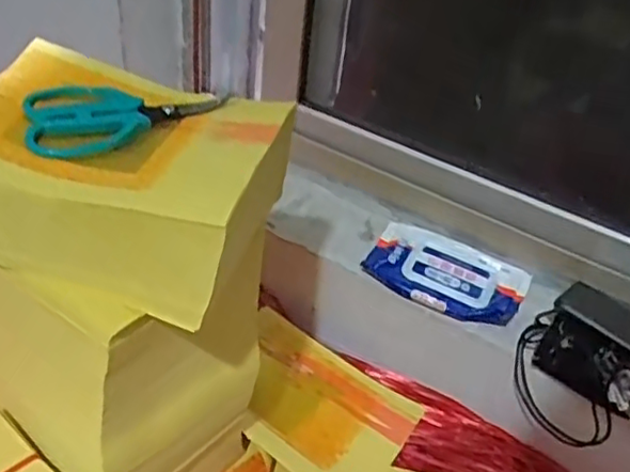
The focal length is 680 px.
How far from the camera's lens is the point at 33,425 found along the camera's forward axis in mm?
580

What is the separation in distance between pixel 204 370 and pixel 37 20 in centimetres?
57.9

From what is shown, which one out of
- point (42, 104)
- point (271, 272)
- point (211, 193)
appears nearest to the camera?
point (211, 193)

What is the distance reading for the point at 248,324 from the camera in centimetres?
58.1

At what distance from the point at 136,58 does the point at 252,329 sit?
42.7cm

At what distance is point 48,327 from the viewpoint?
492 mm

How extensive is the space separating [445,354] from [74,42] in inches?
23.69

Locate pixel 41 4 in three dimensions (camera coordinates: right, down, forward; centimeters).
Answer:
(-35.2, -29.7, 86.7)

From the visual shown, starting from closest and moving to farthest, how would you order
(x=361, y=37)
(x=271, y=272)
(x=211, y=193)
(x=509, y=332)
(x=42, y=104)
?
1. (x=211, y=193)
2. (x=42, y=104)
3. (x=509, y=332)
4. (x=271, y=272)
5. (x=361, y=37)

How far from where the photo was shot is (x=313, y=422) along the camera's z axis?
724 mm

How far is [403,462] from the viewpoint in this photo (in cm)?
69.5

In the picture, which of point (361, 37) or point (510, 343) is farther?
point (361, 37)

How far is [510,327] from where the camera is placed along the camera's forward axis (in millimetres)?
701

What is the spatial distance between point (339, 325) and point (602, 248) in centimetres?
29.6

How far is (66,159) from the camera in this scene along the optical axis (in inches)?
18.61

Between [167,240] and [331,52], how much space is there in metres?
0.502

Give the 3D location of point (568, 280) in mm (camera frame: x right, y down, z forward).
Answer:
(267, 47, 712)

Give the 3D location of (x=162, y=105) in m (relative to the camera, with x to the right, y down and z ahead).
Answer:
(-0.122, -0.105, 0.542)

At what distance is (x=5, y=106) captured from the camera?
1.689 ft

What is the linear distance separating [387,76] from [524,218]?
0.513 meters

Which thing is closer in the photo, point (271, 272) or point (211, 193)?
point (211, 193)

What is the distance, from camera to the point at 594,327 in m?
0.638

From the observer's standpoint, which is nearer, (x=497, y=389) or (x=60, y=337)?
(x=60, y=337)
